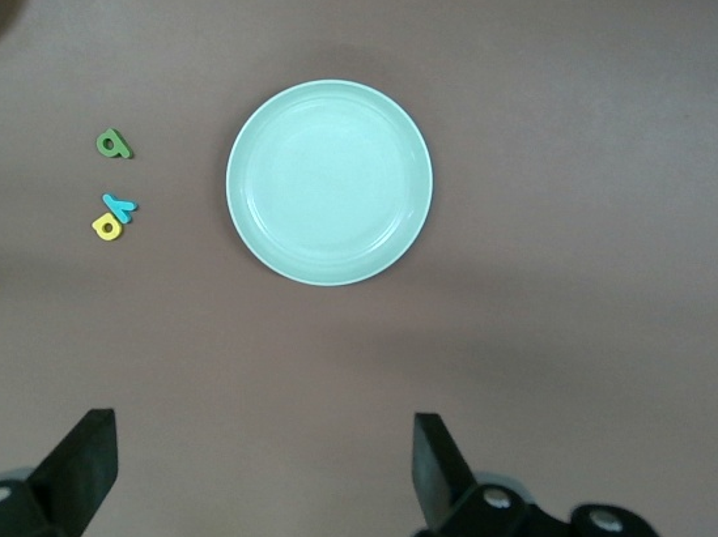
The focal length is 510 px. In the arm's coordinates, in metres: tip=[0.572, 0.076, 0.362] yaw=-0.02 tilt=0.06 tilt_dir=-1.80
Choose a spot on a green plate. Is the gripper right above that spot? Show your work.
Green plate: at (328, 182)
Spot straight below the gripper: (293, 235)
Offset right in the picture ≈ 0.037 m
Offset up in the picture ≈ 0.054 m
Picture right, in the arm's axes = (cos(yaw), sin(yaw)) = (cos(-0.02), sin(-0.02)) = (1.000, -0.020)
Picture up, in the arm's axes = (-sin(yaw), cos(yaw)) = (0.020, 1.000)
Move = offset right × picture right + offset up × picture up = 0.037 × (1.000, -0.020) + 0.054 × (0.020, 1.000) = (0.038, 0.053) m
Goal = tip + move = (0.572, 0.076) + (0.038, 0.053) = (0.610, 0.129) m
Length of the move = √(0.038² + 0.053²) = 0.065 m
Lined up (within 0.02 m)? 0.065 ≥ 0.02, so no
